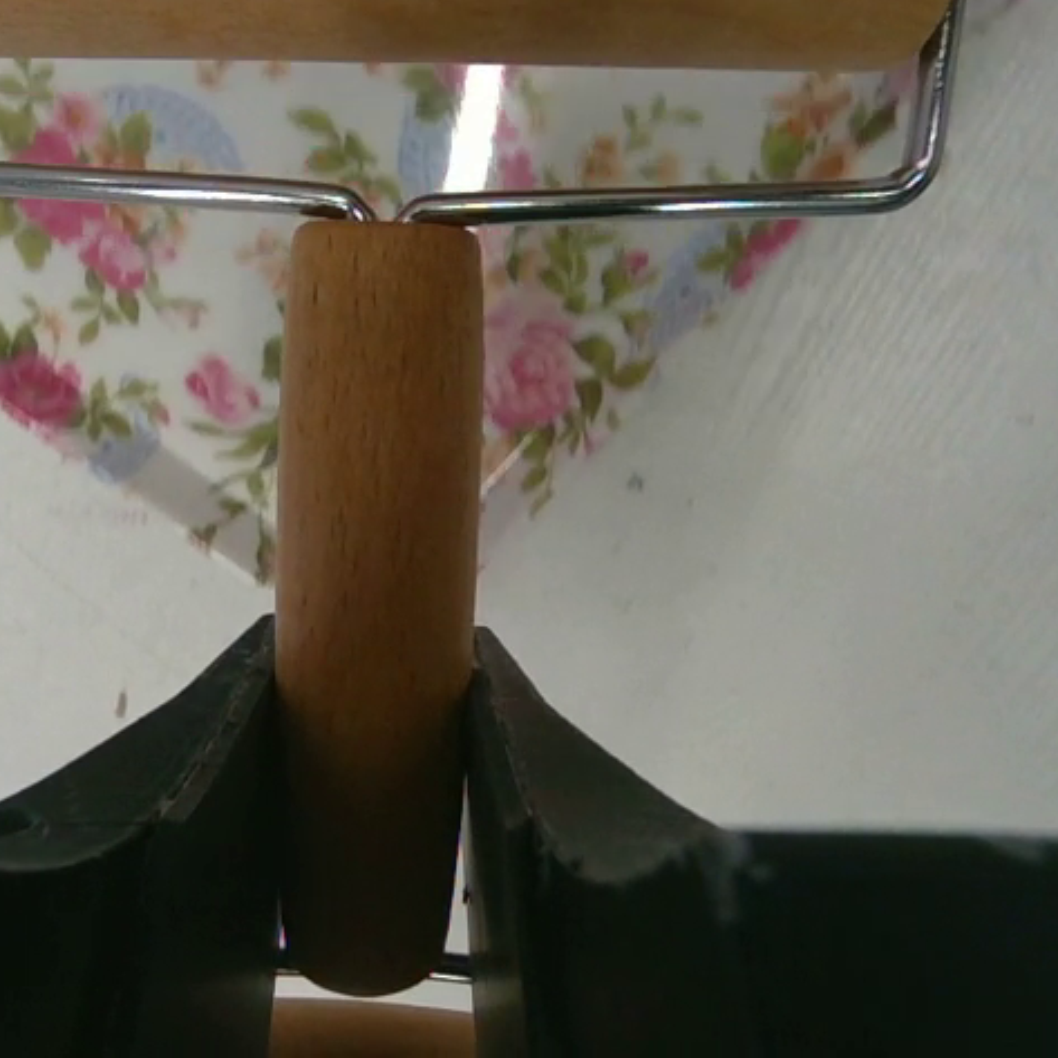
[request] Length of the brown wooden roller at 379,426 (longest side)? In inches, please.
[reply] 3.5in.
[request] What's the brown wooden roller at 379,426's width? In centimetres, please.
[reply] 2.2cm.
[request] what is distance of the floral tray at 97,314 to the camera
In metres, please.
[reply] 0.255m.
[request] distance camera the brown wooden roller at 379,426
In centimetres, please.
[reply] 10.4cm.
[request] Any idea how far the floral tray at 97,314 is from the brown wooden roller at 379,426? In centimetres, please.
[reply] 17.7cm.
